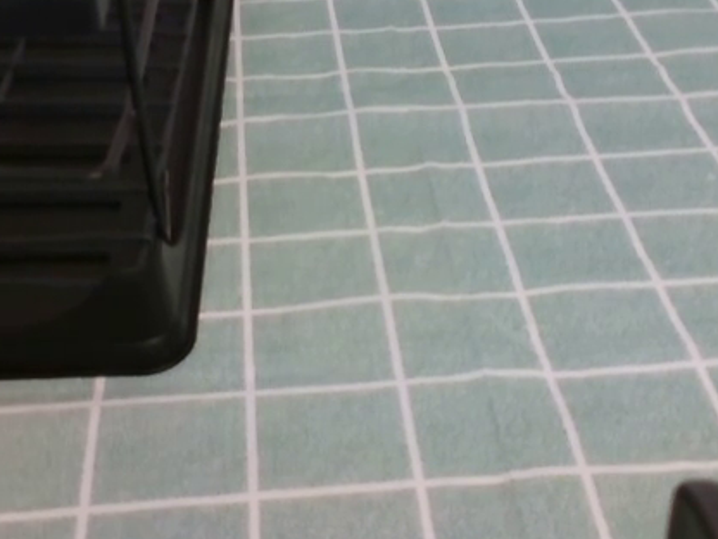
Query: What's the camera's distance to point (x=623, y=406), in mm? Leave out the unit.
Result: 353
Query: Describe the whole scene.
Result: A pale green surface with white grid lines, which looks like a tablecloth, fills most of the view. A black slatted rack or tray with a thin upright rod sits at the upper left. A small dark shape, perhaps part of the gripper, pokes in at the bottom right corner.
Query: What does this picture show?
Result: It shows the corner of a black rack-like tray on a green cloth with a white grid pattern.
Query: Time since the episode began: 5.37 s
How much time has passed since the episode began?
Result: 5.37 s
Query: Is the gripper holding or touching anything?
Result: No, nothing can be seen in its grip.
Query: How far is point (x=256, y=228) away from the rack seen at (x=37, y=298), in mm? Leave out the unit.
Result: 98
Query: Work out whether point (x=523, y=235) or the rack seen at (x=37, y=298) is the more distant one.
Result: point (x=523, y=235)
